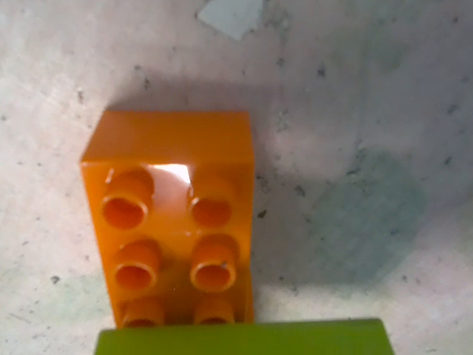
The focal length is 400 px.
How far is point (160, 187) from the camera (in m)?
0.072
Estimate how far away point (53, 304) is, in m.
0.121
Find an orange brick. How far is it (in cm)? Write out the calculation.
Pixel: (168, 166)
Opposite edges: (92, 218), (251, 219)
Size in pixels = sqrt((251 - 92)**2 + (219 - 218)**2) = 159 px
Physical size ~ 2.9 cm
Distance from the camera = focal length * physical size / size in pixels = 400 * 2.9 / 159 = 7.3 cm
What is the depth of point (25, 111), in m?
0.088
